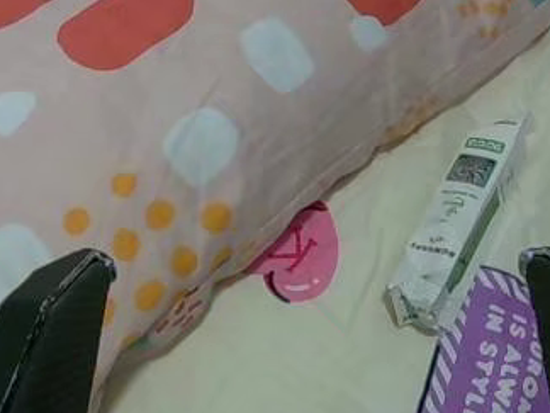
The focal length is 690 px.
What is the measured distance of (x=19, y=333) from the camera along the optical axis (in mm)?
82

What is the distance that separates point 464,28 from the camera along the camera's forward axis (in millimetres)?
457

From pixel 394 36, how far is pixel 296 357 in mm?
200

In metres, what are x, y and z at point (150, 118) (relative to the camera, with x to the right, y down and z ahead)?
(-0.063, -0.044, 0.348)

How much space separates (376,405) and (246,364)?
72 mm

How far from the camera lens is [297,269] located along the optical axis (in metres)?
0.406

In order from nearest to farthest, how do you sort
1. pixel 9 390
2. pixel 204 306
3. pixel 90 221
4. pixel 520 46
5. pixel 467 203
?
1. pixel 9 390
2. pixel 90 221
3. pixel 204 306
4. pixel 467 203
5. pixel 520 46

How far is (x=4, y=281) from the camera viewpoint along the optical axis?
314 mm

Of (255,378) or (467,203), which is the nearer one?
(255,378)

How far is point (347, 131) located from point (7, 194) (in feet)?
0.626

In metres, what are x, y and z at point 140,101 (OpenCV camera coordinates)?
(-0.068, -0.052, 0.350)

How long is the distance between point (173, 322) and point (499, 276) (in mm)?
192

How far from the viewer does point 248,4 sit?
1.273ft

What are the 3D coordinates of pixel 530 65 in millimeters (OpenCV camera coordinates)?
(190, -104, 517)

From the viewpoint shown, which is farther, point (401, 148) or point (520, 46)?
point (520, 46)

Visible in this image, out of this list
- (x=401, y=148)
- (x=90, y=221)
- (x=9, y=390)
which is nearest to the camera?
(x=9, y=390)

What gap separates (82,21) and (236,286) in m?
0.169

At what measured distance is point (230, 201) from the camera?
356 mm

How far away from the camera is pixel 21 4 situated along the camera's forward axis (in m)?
0.380

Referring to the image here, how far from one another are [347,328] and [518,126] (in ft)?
0.562

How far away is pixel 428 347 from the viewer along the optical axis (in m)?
0.385

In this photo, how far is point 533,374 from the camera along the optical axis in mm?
379

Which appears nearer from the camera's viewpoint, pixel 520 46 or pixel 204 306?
pixel 204 306
